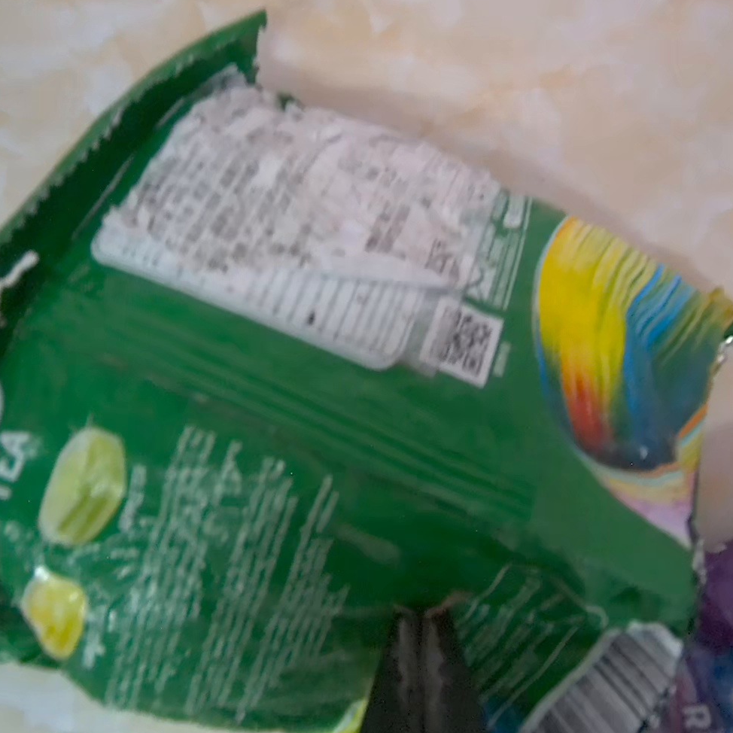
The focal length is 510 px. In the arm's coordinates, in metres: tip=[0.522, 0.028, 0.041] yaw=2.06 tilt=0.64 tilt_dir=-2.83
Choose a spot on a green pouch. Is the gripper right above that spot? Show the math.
Green pouch: pixel (287, 387)
Where the gripper would land: (412, 602)
Error right in the picture ~ -0.025 m
Error up in the picture ~ 0.043 m
Picture right, in the arm's axes = (cos(yaw), sin(yaw)) = (cos(2.06), sin(2.06)) = (-0.470, 0.883)
Picture up, in the arm's axes = (-sin(yaw), cos(yaw)) = (-0.883, -0.470)
Move = error right * picture right + error up * picture up = -0.025 * (-0.470, 0.883) + 0.043 * (-0.883, -0.470) = (-0.026, -0.042) m
Goal = tip + move = (0.522, 0.028) + (-0.026, -0.042) = (0.496, -0.014) m
Distance to move = sqrt((-0.026)**2 + (-0.042)**2) = 0.049 m
Lined up (within 0.02 m)? 0.049 >= 0.02, so no
